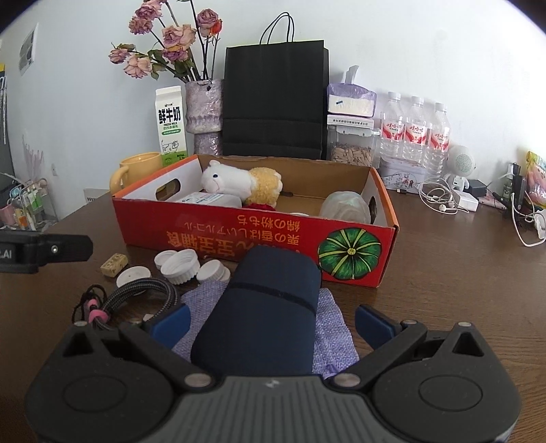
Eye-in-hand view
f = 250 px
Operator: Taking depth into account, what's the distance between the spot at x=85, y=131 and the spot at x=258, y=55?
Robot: Approximately 95.7 centimetres
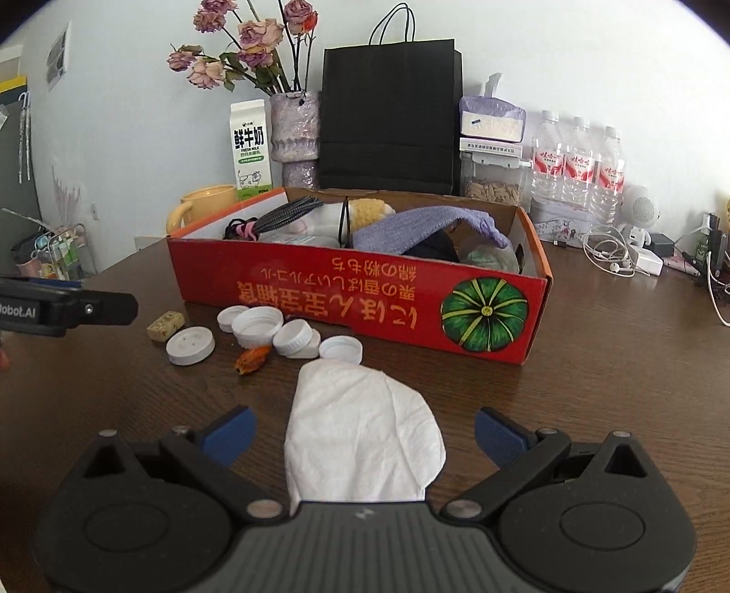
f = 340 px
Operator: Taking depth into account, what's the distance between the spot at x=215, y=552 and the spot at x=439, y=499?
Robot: Approximately 13.2 centimetres
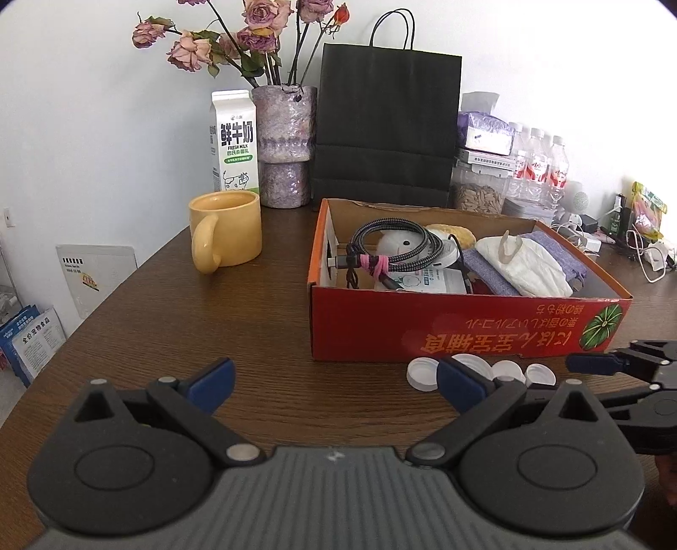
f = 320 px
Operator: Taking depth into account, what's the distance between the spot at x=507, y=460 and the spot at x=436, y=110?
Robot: Approximately 57.0 centimetres
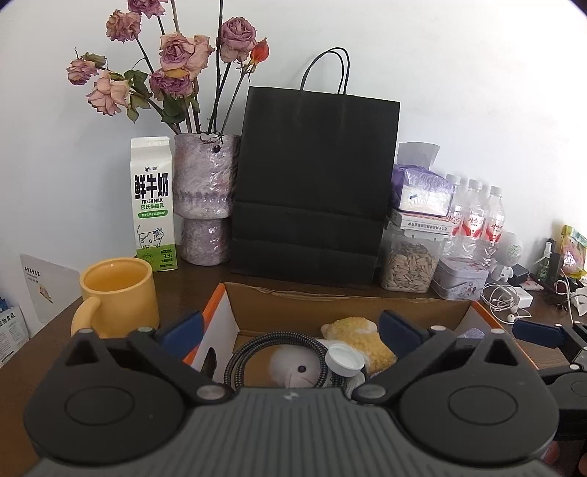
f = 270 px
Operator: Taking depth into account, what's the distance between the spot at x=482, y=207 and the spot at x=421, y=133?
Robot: Approximately 21.2 centimetres
